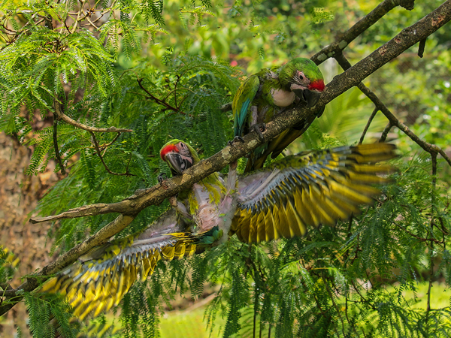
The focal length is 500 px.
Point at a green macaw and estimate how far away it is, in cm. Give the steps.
Pixel: (228, 215)
Edges: (41, 290), (393, 152)
Size in pixels = √((393 − 41)² + (290 − 152)²) = 378 px
Physical size ≈ 97.4 cm
Distance from the camera = focal length × physical size ÷ size in pixels = 500 × 97.4 ÷ 378 = 128.8 cm
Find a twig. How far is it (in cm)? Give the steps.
Pixel: (85, 126)
Edges: (55, 111), (132, 131)
Size in pixels = √((132 − 55)² + (131 − 111)²) = 80 px
Physical size ≈ 19.2 cm
Distance from the camera = focal length × physical size ÷ size in pixels = 500 × 19.2 ÷ 80 = 120.0 cm
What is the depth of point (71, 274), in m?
1.278
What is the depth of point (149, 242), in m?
1.299
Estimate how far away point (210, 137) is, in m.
1.461
